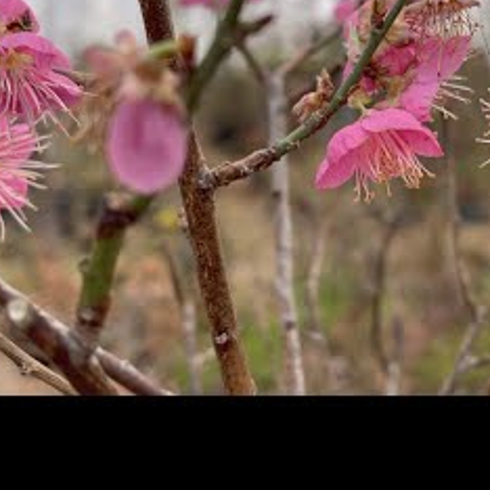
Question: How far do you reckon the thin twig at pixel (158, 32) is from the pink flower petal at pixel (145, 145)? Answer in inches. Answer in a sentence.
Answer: The vector from the thin twig at pixel (158, 32) to the pink flower petal at pixel (145, 145) has a length of 1.9 in.

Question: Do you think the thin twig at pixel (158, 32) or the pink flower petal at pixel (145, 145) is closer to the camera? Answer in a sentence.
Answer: Depth-wise, of the thin twig at pixel (158, 32) and the pink flower petal at pixel (145, 145), the nearer is the pink flower petal.

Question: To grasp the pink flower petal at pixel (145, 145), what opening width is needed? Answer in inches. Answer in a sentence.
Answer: The true width of the pink flower petal at pixel (145, 145) is 0.5 in.

